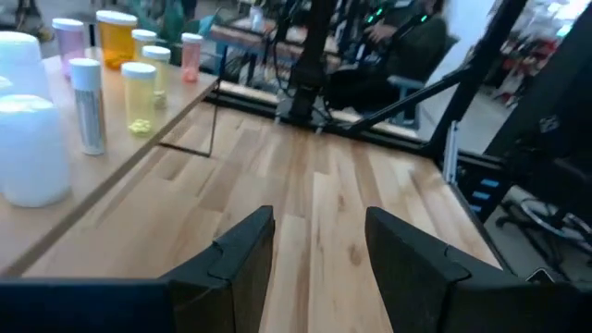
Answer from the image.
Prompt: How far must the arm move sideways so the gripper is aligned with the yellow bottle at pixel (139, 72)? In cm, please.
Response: 14.8 centimeters to the left

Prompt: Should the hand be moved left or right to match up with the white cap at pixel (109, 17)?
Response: left

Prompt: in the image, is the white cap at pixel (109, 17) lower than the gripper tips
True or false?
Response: false

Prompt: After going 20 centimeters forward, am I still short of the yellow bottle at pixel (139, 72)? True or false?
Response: false

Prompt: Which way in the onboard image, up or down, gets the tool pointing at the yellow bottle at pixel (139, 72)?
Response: up

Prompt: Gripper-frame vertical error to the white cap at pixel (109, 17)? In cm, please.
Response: 10.8 centimeters up

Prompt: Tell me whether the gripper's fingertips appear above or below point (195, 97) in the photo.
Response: below

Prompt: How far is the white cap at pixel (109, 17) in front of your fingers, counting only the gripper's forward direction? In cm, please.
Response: 32.0 centimeters

